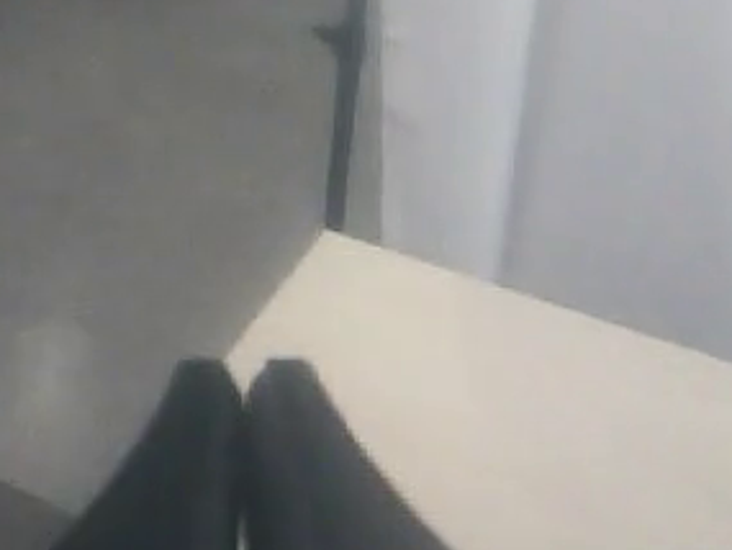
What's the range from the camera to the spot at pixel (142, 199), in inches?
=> Approx. 87.1 in
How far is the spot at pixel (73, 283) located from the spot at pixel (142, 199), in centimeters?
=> Approx. 25.0 cm
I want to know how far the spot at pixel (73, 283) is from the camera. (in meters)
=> Approx. 2.027 m
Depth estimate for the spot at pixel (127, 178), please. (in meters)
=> Approx. 2.254 m
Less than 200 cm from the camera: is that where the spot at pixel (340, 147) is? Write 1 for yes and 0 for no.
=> 1
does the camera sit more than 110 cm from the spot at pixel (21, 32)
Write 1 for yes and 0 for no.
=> 1
